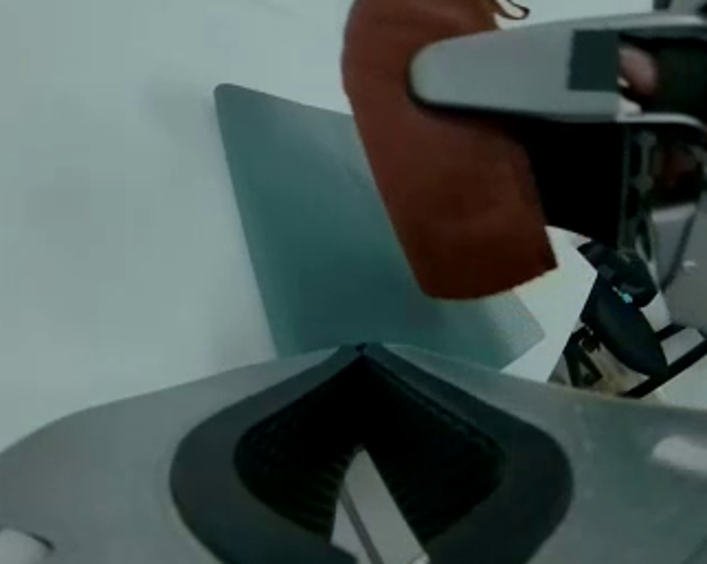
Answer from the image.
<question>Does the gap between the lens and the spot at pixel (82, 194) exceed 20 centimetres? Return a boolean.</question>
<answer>false</answer>
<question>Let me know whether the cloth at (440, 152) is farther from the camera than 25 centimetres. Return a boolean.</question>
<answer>false</answer>
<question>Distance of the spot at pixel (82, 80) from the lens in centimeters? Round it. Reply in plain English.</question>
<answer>The image puts the spot at pixel (82, 80) at a depth of 15 centimetres.</answer>
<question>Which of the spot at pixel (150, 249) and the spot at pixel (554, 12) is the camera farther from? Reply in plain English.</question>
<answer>Of the pair the spot at pixel (150, 249) and the spot at pixel (554, 12), the one farther out is the spot at pixel (554, 12).</answer>
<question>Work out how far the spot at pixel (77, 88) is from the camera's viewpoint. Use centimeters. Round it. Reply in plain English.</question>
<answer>The range from the camera to the spot at pixel (77, 88) is 14 centimetres.</answer>
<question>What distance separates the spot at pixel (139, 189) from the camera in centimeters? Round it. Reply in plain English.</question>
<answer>The distance between the lens and the spot at pixel (139, 189) is 14 centimetres.</answer>
